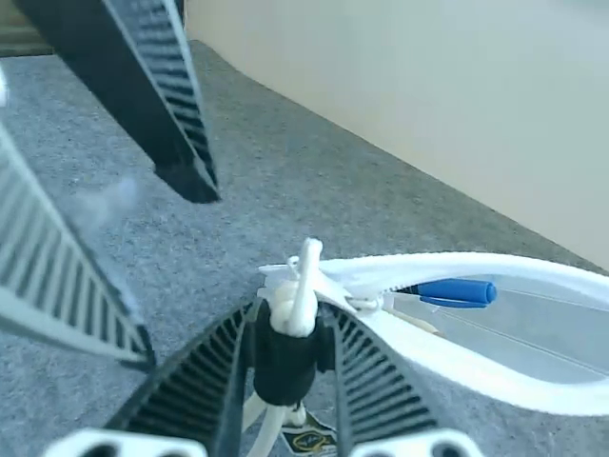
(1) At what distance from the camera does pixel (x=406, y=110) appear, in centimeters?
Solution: Approximately 48.0cm.
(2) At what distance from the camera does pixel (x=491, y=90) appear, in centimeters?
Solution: Approximately 42.2cm.
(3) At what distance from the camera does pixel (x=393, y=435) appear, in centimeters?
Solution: Approximately 7.8cm.
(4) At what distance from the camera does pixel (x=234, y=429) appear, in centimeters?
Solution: Approximately 9.0cm.
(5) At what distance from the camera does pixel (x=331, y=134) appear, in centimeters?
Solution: Approximately 51.1cm.
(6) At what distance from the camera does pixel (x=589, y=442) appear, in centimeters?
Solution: Approximately 26.6cm.
